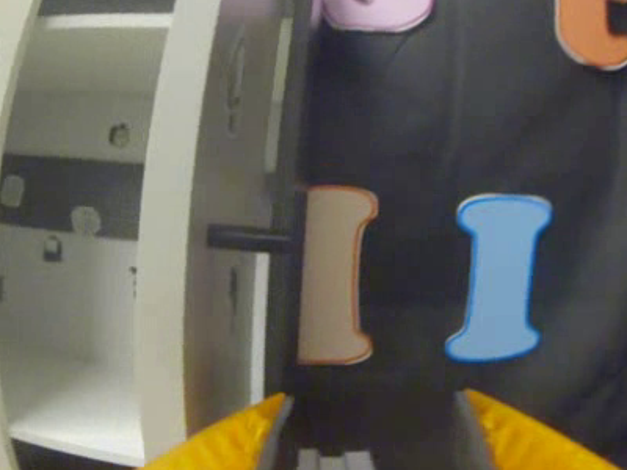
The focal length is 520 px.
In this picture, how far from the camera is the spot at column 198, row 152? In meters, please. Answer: about 0.155 meters
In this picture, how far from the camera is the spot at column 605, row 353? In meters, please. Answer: about 0.801 meters
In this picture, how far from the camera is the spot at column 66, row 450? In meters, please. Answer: about 0.425 meters
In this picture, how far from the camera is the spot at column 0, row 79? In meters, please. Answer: about 0.391 meters
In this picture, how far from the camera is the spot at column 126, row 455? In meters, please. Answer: about 0.428 meters
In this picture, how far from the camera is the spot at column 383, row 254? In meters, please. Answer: about 0.778 meters
